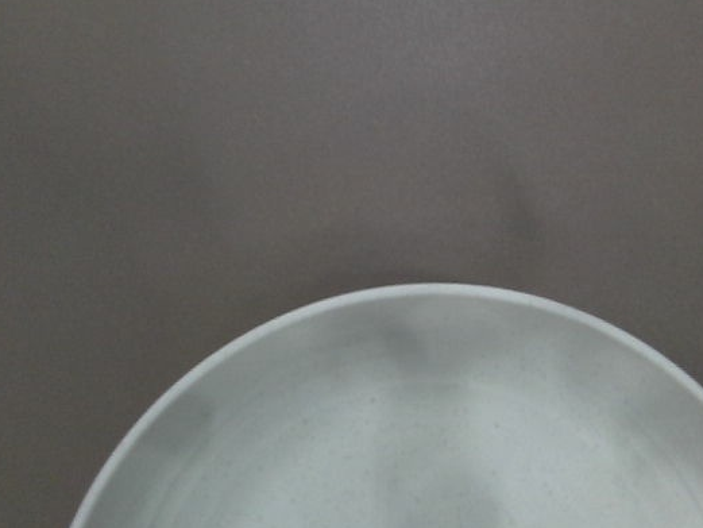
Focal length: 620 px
**What's the camera's distance to point <555, 273>, in cm?**
18.8 cm.

**At what distance from the camera does point <478, 435> appear, in cm?**
17.8 cm.

**What's the camera's distance to point <304, 454>, in cm?**
17.8 cm.

**Is point <695, 19> less than 30 cm from the camera? Write 1 for yes and 0 for no.**
1

**Report the point-to-point distance between point <354, 273> and point <259, 74>. (in cm)**
6.9 cm.

**Let me know the depth of point <73, 158>. (in cm)**
19.6 cm.

